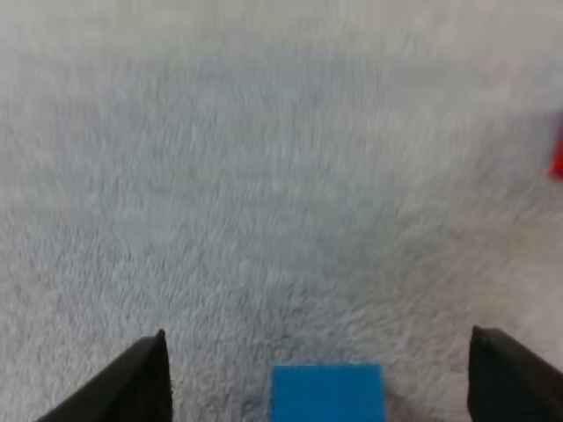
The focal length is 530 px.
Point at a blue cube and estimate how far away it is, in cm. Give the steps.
Pixel: (327, 392)
Edges: (272, 393), (383, 393)
Apparent size = 383 - 272 = 111 px
True size ≈ 3.8 cm
Depth = focal length · true size / apparent size = 530 · 3.8 / 111 = 18.1 cm
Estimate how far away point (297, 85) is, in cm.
28.7
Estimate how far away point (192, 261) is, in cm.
25.4
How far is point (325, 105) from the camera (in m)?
0.28
